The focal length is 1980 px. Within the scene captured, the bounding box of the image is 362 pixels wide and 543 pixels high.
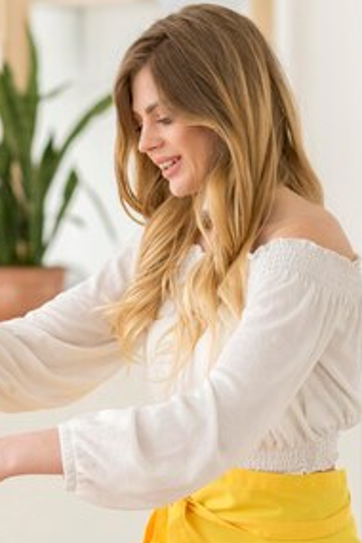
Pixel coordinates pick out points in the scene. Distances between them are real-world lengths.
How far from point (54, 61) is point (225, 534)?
2.60 meters

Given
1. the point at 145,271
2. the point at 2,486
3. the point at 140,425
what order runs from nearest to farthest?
the point at 140,425 → the point at 145,271 → the point at 2,486

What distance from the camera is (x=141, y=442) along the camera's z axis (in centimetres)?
227

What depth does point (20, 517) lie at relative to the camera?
180 inches

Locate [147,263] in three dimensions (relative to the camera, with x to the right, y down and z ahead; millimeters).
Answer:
(-46, -11, 2751)

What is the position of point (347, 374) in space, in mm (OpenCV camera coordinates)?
(212, 131, 2527)

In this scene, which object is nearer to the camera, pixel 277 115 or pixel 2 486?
pixel 277 115

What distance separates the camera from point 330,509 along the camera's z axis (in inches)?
102

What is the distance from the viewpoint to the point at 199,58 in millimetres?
2502

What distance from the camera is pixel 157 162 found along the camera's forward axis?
2576mm

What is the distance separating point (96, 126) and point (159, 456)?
110 inches

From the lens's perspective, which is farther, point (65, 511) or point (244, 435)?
point (65, 511)

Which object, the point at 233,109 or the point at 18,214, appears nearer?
the point at 233,109

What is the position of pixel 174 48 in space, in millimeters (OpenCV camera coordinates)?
(-9, -284, 2520)

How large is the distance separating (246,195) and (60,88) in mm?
2405

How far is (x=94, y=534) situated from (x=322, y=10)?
144 cm

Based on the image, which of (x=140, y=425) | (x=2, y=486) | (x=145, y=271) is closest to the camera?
(x=140, y=425)

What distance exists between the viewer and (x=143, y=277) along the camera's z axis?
2.75 metres

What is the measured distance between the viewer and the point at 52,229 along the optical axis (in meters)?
4.78

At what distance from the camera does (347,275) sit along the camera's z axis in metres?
2.49

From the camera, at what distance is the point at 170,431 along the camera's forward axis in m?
2.28

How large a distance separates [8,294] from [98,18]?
33.4 inches

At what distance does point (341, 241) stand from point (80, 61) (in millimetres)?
2547
